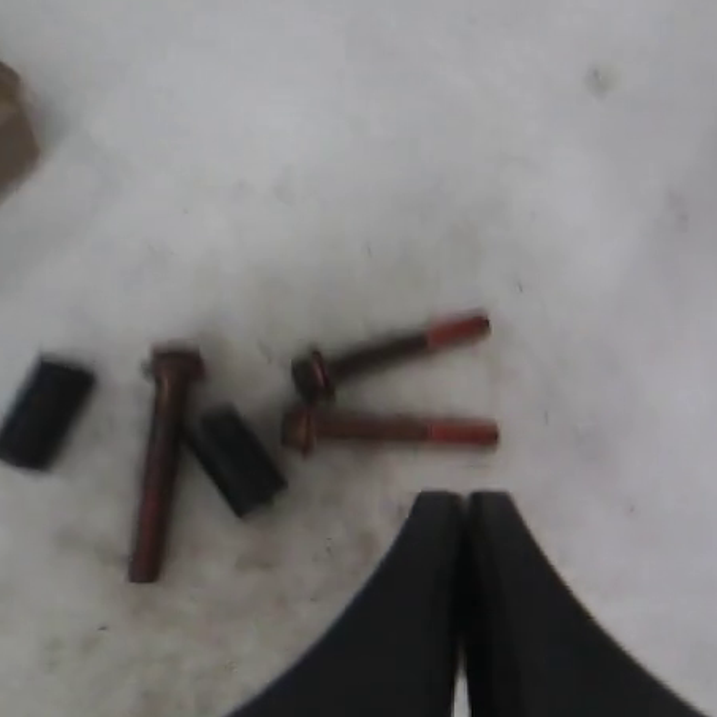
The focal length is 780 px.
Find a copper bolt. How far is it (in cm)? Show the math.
Position in the image: (307, 424)
Endpoints: (282, 430), (497, 430)
Size in pixels = 497 - 282 = 215 px
True size ≈ 7.0 cm
Depth = focal length × true size / size in pixels = 780 × 7.0 / 215 = 25.4 cm
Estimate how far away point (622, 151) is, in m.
0.304
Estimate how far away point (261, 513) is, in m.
0.235
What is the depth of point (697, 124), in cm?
31.7
